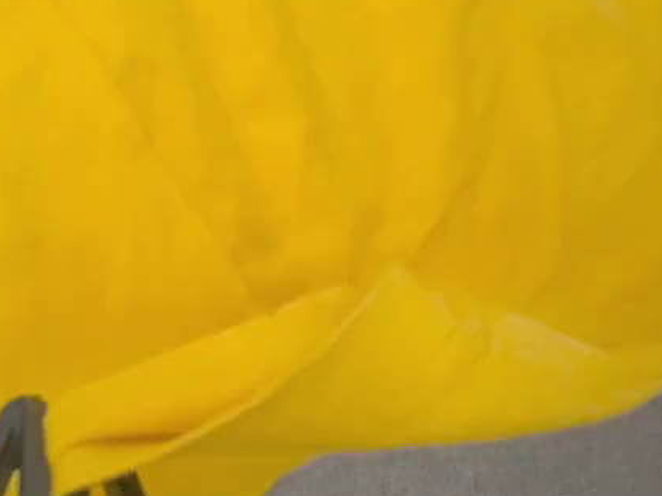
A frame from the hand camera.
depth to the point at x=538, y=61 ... 25.8 centimetres
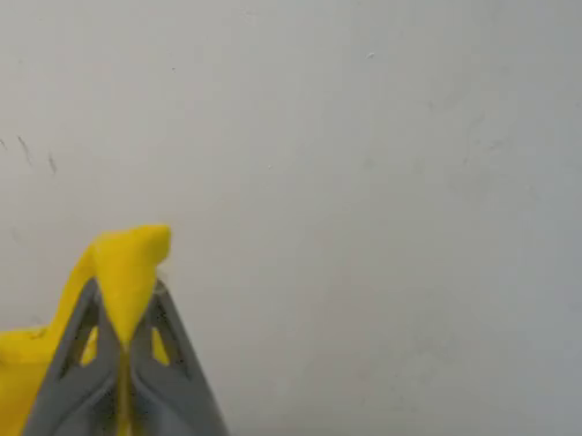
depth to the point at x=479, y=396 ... 50.2 centimetres
